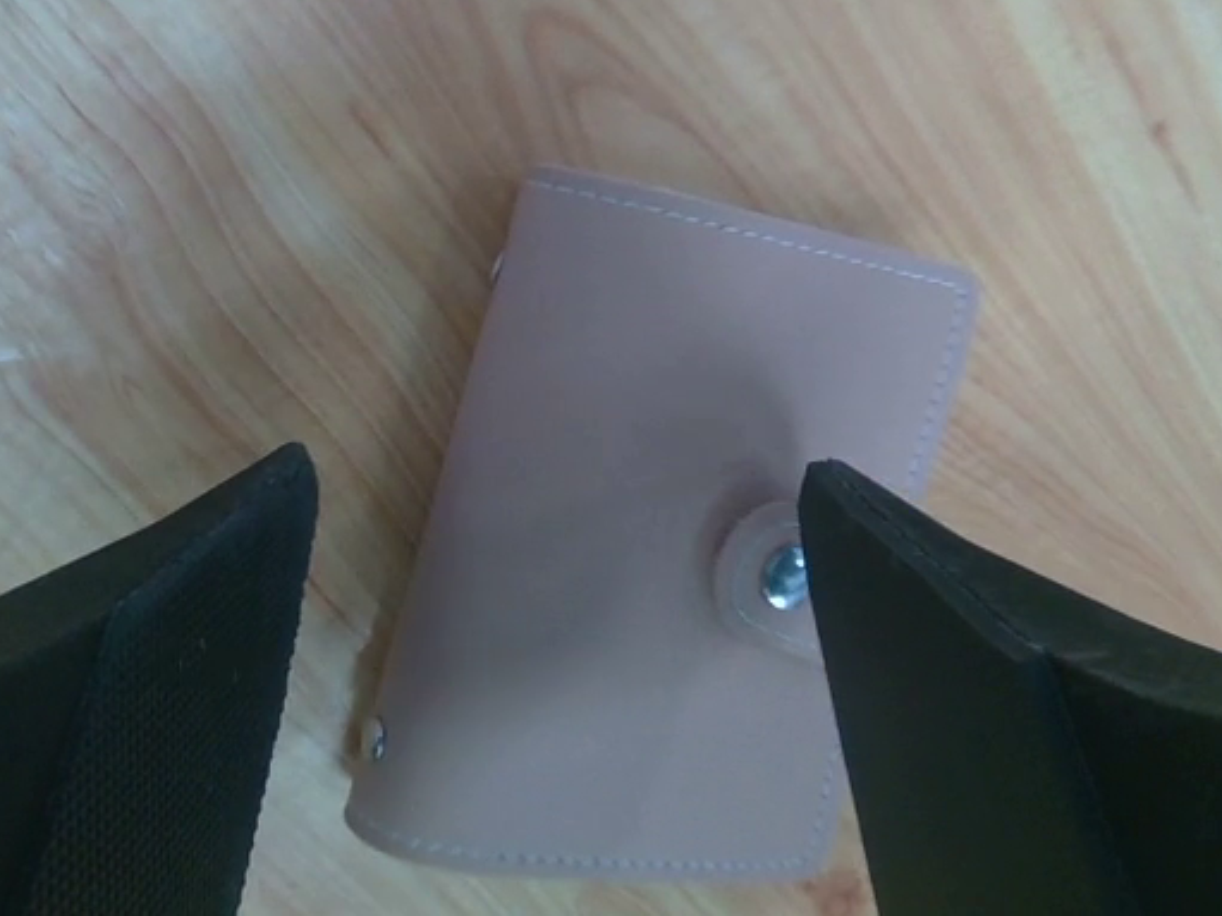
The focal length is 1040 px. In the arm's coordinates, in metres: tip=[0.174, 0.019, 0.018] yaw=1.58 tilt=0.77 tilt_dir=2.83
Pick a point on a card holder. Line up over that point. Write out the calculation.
Card holder: pixel (718, 347)
Going straight down, the gripper lands at: (558, 480)
Offset right in the picture: about 0.023 m
Offset up in the picture: about 0.019 m
Picture right, in the arm's axes = (cos(yaw), sin(yaw)) = (cos(1.58), sin(1.58)) = (-0.009, 1.000)
Picture up, in the arm's axes = (-sin(yaw), cos(yaw)) = (-1.000, -0.009)
Move = offset right * picture right + offset up * picture up = 0.023 * (-0.009, 1.000) + 0.019 * (-1.000, -0.009) = (-0.019, 0.023) m
Target = tip + move = (0.174, 0.019) + (-0.019, 0.023) = (0.155, 0.042) m
Length of the move = sqrt((-0.019)^2 + 0.023^2) = 0.030 m
Lined up before the move (within 0.02 m)? 0.030 >= 0.02, so no
